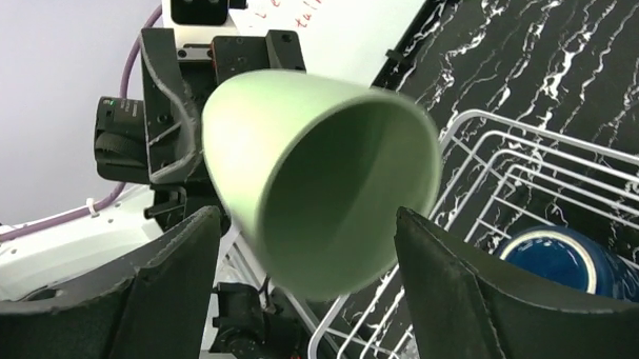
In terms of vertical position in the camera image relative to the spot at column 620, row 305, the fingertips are further up.
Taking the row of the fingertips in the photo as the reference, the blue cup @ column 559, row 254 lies below it.
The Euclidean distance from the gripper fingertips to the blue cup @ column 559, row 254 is 238 millimetres.
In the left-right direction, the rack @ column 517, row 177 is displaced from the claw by 238 millimetres right.
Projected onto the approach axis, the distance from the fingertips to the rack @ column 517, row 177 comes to 204 millimetres.
